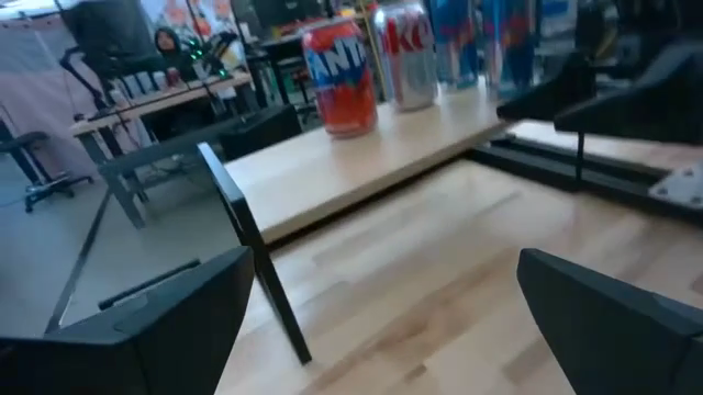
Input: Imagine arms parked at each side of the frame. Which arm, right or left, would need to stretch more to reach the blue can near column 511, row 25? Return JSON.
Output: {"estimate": "left"}
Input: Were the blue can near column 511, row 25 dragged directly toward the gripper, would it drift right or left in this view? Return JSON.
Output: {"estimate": "left"}
